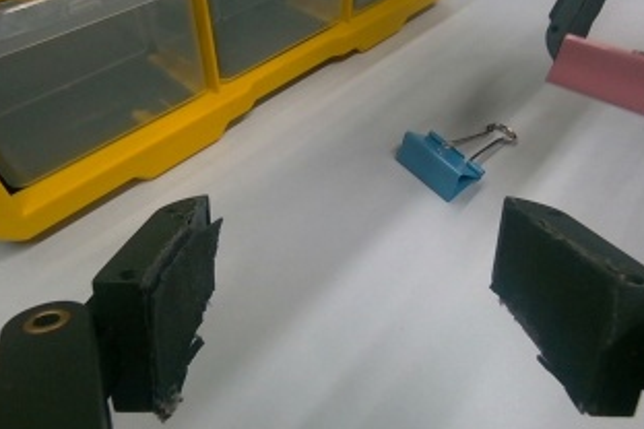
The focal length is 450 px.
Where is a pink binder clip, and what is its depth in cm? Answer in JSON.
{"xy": [612, 75], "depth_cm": 17.8}
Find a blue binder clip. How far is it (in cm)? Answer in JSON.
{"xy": [440, 163], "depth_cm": 24.4}
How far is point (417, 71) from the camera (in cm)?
33.2
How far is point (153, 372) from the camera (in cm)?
7.2
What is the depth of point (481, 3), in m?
0.41
